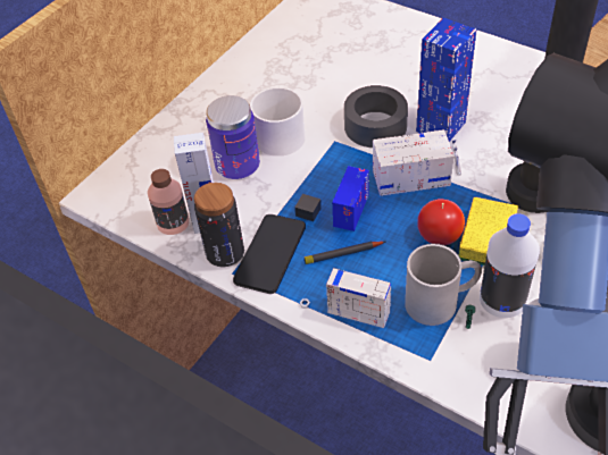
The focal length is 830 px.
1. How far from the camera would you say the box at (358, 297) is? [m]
Around 1.17 m.
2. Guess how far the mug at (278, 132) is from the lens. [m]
Around 1.40 m.
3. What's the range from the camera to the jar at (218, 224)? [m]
Around 1.21 m.
